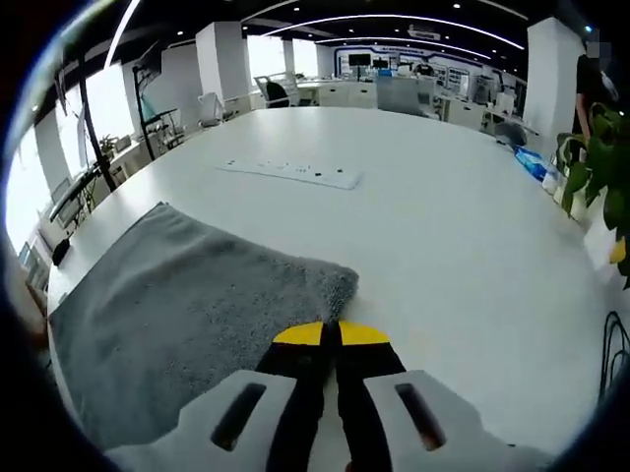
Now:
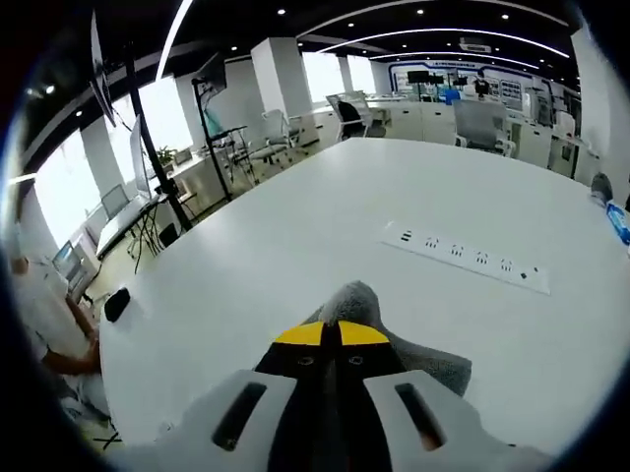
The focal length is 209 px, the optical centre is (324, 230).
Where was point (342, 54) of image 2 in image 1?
[287, 38]
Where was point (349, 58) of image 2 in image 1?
[295, 42]
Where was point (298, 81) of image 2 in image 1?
[238, 64]
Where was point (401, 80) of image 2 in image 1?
[344, 63]
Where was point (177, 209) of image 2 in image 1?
[109, 181]
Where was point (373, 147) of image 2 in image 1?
[265, 114]
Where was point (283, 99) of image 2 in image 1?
[221, 83]
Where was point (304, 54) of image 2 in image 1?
[249, 37]
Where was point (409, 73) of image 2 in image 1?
[351, 56]
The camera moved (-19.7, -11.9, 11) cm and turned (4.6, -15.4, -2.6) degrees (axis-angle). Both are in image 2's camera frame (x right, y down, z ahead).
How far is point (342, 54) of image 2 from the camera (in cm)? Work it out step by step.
In image 1: (287, 38)
Lens distortion: too large to triangulate
Depth by eye ≈ 457.2 cm
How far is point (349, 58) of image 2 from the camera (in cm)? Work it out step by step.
In image 1: (295, 42)
Lens distortion: too large to triangulate
Depth by eye ≈ 471.0 cm
